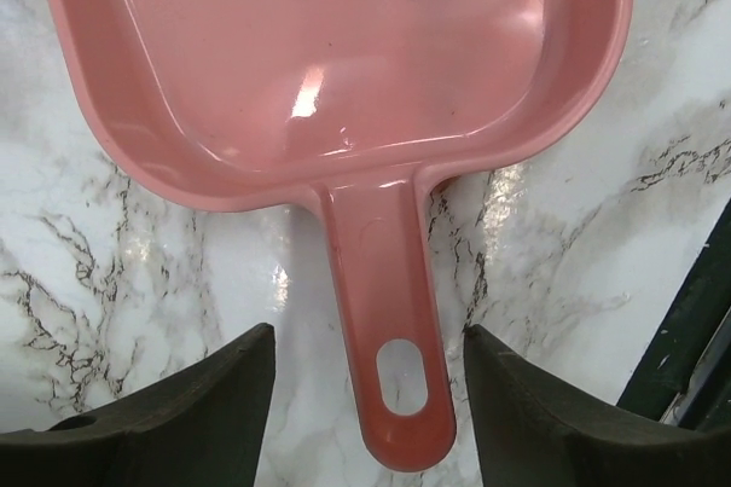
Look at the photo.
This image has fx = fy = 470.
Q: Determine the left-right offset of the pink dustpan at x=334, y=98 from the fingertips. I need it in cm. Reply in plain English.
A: The left/right gap between the gripper fingers and the pink dustpan at x=334, y=98 measures 1.0 centimeters left.
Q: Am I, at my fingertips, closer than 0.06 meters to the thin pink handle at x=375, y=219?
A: yep
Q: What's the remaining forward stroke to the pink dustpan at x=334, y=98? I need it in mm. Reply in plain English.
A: For the fingertips to be even with the pink dustpan at x=334, y=98, the arm must advance 49 millimeters.
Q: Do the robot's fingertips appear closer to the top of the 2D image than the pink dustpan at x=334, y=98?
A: Nope.
